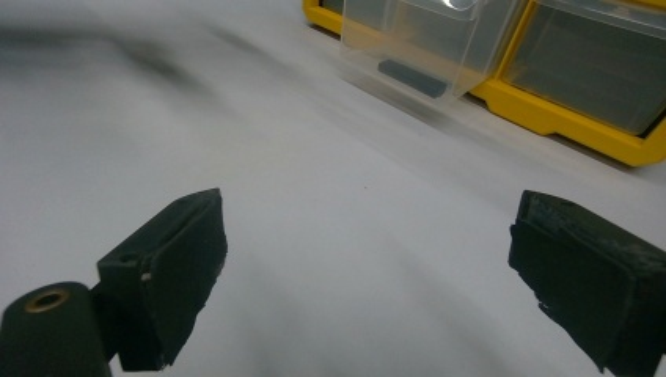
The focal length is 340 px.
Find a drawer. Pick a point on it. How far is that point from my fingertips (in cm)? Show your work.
Where the fingertips would meet: at (359, 214), depth ≈ 11.2 cm
Drawer: at (424, 41), depth ≈ 25.3 cm
Forward = object depth − fingertip depth = 25.3 − 11.2 = 14.1 cm
Right of the fingertips ≈ 6.0 cm
Down from the fingertips ≈ -11.8 cm
Distance = √(forward² + right² + down²) = √(14.1² + 6.0² + (-11.8)²) = 19.3 cm
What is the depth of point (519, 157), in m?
0.27
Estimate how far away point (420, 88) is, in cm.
27.9
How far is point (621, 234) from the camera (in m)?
0.07
